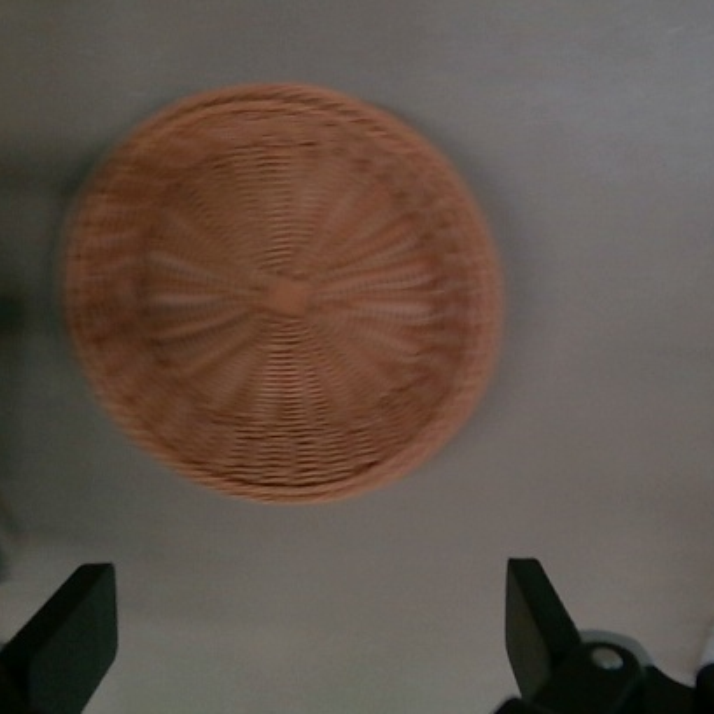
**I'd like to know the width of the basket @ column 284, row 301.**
11 inches

